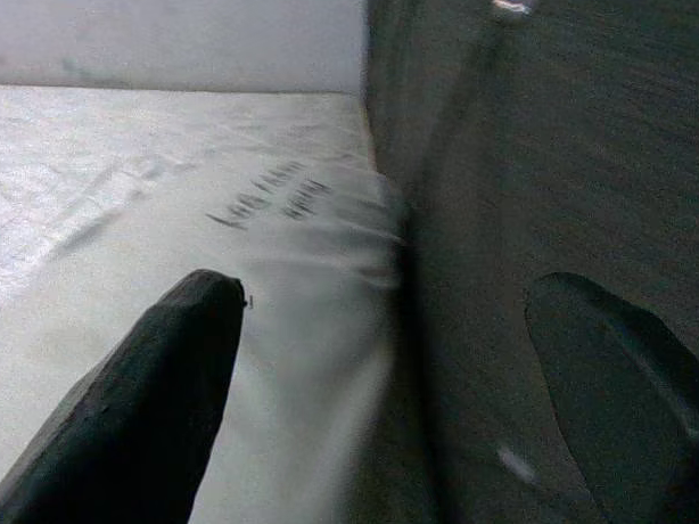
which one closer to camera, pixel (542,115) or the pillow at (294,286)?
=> pixel (542,115)
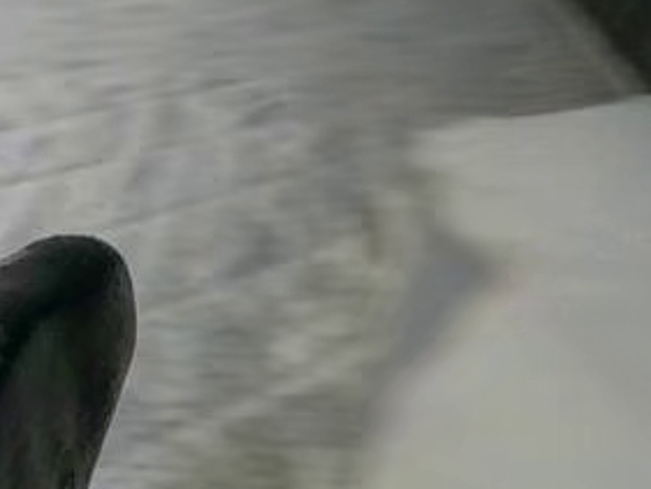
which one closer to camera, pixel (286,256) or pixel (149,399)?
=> pixel (149,399)
